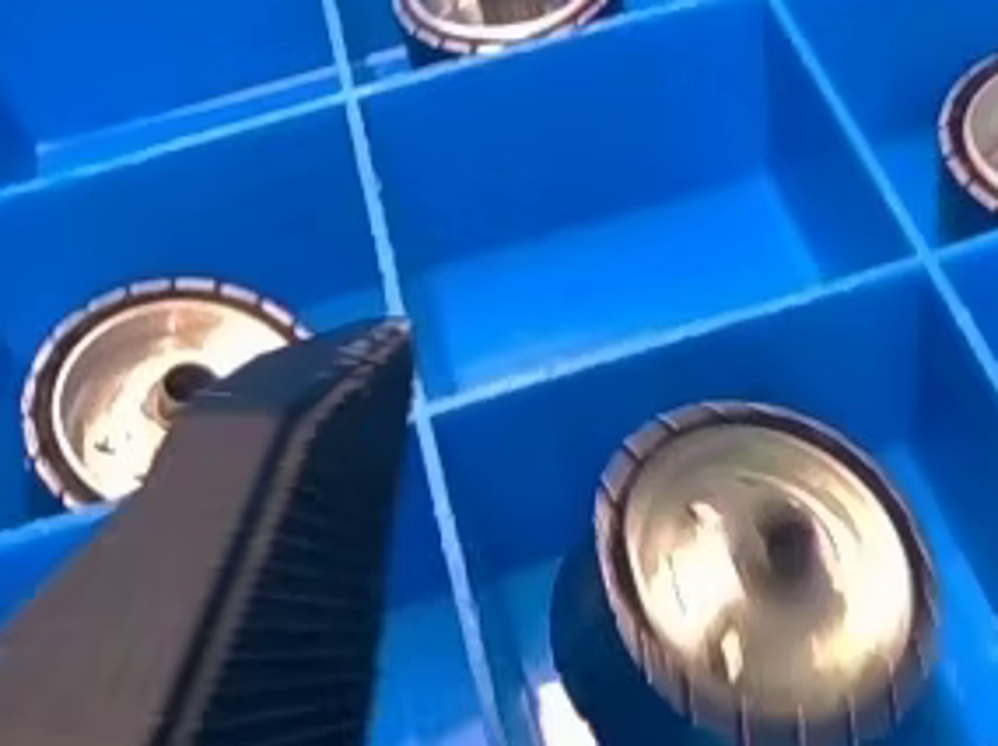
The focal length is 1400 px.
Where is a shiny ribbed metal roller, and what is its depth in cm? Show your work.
Location: (747, 600)
Edges: (566, 681), (904, 512)
Size in the image = √((904 - 566)² + (681 - 512)²) = 378 px
Actual size ≈ 3.8 cm
Distance from the camera = focal length × actual size / size in the image = 1400 × 3.8 / 378 = 14.1 cm
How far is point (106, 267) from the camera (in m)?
0.176
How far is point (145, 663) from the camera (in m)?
0.064
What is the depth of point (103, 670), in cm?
6.4
